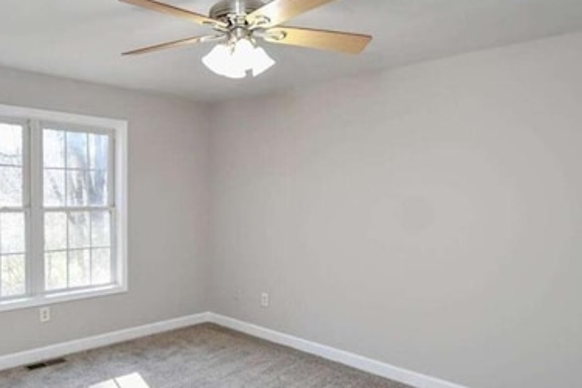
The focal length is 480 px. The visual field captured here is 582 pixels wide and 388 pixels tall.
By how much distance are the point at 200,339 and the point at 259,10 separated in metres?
3.33

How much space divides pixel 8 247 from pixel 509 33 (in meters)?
3.84

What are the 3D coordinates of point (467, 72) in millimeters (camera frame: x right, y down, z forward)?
(1173, -822, 3391)

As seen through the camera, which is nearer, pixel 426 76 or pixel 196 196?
pixel 426 76

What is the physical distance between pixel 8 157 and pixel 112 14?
1828mm

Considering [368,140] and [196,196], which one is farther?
[196,196]

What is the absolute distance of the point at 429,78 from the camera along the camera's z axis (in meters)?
3.55

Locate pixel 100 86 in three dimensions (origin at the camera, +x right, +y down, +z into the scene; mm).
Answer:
(-1700, -958, 4060)

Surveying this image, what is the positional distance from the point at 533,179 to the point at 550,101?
18.7 inches

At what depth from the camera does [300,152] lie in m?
4.30

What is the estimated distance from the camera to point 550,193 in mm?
3097

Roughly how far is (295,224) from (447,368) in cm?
166

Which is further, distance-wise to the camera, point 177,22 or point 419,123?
point 419,123

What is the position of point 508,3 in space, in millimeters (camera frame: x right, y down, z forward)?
(1071, -952, 2543)

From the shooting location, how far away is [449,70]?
3466mm

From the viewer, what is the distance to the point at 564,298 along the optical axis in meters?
3.06

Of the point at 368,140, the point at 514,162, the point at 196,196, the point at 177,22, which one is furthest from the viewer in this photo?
the point at 196,196

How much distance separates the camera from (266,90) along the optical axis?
14.6 feet

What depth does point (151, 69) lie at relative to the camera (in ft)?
11.8

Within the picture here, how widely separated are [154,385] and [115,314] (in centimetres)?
114

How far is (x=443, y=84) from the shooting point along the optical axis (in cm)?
350

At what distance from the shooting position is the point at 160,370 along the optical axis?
3623 millimetres

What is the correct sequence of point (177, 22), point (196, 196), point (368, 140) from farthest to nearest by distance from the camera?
point (196, 196) > point (368, 140) > point (177, 22)
